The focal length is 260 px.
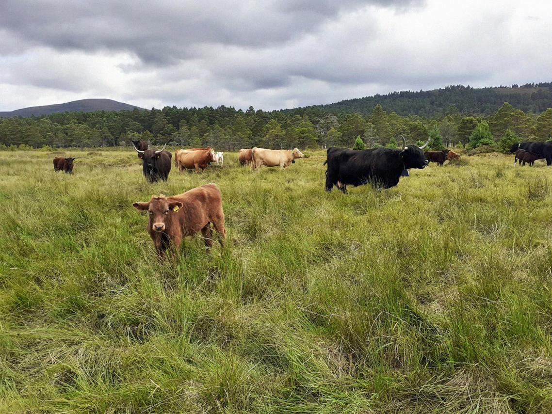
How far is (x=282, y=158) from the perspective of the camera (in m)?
17.6

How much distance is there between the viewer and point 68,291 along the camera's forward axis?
253 centimetres

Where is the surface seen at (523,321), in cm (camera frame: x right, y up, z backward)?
(173, -80, -183)

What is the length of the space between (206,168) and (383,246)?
623 inches

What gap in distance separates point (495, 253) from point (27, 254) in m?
5.79

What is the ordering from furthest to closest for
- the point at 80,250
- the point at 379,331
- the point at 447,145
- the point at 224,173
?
the point at 447,145 → the point at 224,173 → the point at 80,250 → the point at 379,331

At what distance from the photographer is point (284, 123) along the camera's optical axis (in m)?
73.2

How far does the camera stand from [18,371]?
70.8 inches

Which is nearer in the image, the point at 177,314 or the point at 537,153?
the point at 177,314

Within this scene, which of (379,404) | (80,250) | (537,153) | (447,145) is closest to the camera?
(379,404)

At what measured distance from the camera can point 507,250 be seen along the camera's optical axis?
340cm

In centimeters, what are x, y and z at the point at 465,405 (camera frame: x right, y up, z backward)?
(104, -109, -144)

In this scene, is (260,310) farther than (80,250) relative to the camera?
No

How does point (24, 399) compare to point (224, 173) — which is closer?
point (24, 399)

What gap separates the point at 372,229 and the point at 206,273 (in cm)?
287

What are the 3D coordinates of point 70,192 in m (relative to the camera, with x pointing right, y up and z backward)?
(-5.67, 0.41, -7.24)

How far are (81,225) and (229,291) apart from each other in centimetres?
387

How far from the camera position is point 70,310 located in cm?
239

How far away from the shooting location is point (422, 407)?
1.45 metres

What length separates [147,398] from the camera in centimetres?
152

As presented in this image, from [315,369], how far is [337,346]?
0.26 meters

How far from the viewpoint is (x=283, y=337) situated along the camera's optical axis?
1.92m

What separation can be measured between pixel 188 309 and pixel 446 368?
1932mm
